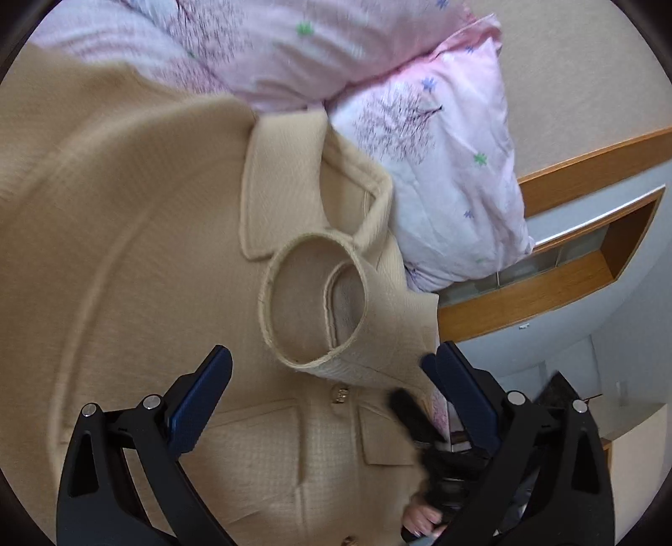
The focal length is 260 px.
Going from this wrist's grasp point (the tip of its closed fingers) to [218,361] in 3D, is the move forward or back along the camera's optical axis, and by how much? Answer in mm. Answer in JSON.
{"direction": "back", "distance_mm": 40}

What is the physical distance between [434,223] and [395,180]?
107mm

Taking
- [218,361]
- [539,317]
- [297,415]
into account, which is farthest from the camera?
[539,317]

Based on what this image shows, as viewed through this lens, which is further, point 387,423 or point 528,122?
point 528,122

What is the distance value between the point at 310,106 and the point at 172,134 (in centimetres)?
24.0

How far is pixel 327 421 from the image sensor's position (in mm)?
181

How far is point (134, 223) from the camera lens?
0.344 feet

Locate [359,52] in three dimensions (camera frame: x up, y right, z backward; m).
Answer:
(0.285, 0.033, -0.246)

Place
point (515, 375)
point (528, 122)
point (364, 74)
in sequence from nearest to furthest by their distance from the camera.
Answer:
point (364, 74) → point (528, 122) → point (515, 375)

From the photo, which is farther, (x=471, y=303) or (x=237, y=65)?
(x=471, y=303)

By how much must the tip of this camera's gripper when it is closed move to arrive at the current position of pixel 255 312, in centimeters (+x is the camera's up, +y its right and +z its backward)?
(0.7, -5.4, -4.2)

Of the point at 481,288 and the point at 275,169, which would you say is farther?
the point at 481,288

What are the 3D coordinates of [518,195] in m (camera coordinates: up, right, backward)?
(0.134, 0.321, -0.353)

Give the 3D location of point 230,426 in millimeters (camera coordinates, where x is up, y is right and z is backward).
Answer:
(-88, -59, -121)

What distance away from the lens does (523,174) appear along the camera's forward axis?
483 millimetres

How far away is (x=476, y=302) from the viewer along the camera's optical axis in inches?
59.94

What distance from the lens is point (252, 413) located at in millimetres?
138

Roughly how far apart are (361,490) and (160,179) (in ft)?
0.962

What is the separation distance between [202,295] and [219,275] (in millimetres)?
20

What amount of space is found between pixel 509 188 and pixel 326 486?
0.459m

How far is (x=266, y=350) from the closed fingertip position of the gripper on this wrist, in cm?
6.2

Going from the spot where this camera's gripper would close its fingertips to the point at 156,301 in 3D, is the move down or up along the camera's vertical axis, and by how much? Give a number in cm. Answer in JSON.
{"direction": "up", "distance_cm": 2.0}

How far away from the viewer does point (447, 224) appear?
41.9cm

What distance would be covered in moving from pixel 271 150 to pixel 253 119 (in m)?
0.044

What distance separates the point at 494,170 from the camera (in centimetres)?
31.8

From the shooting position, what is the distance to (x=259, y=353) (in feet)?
0.531

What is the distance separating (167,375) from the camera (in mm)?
101
